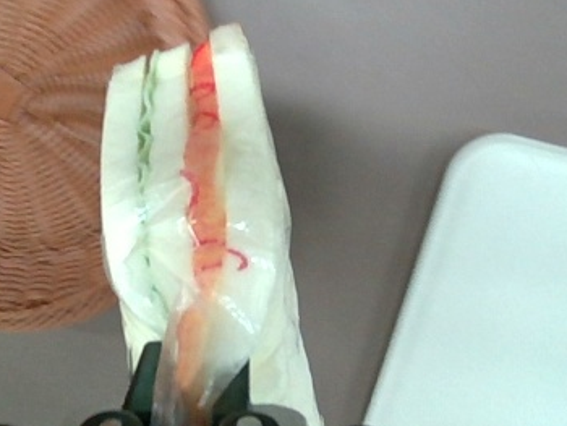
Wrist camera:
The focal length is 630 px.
Question: How far into the scene is the sandwich @ (196, 222), counting from the camera?
Answer: 6.1 inches

Question: Depth of point (499, 130) from the viewer?
Answer: 15.9 inches

Question: Roughly how far is point (305, 383) from point (89, 326) in the actual scene?
Answer: 13.5 inches

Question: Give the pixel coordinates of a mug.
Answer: I'd need a view that shows the mug, and this one doesn't.

